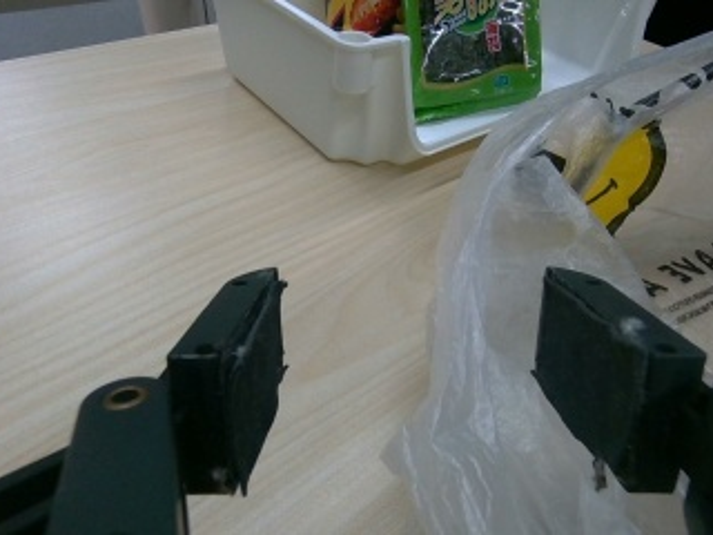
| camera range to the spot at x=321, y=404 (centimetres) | 18.3 |
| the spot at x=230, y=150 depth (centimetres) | 29.9 |
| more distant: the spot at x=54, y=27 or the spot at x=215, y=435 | spot at x=54, y=27 |
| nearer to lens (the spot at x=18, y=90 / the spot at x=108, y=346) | spot at x=108, y=346 |
